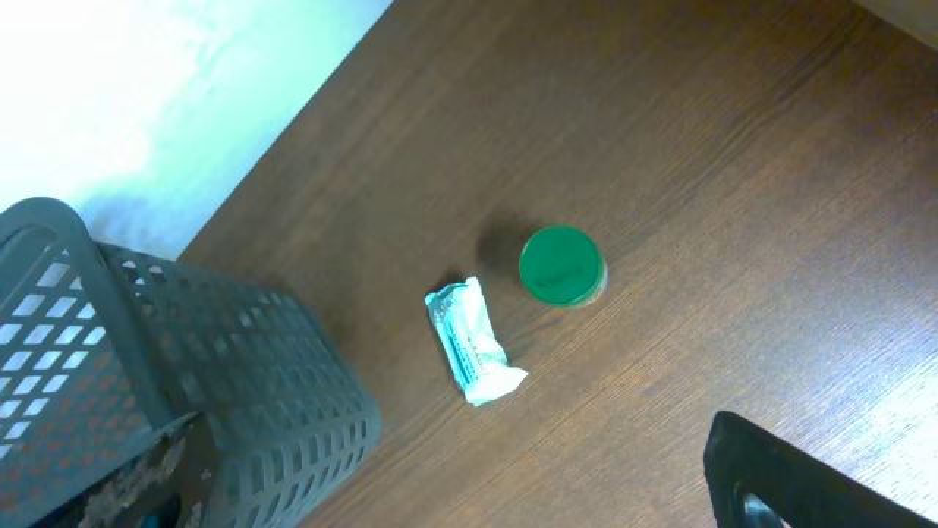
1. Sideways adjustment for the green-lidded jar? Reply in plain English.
It's 78 mm right.
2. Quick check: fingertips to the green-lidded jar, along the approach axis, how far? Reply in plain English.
The green-lidded jar: 282 mm.
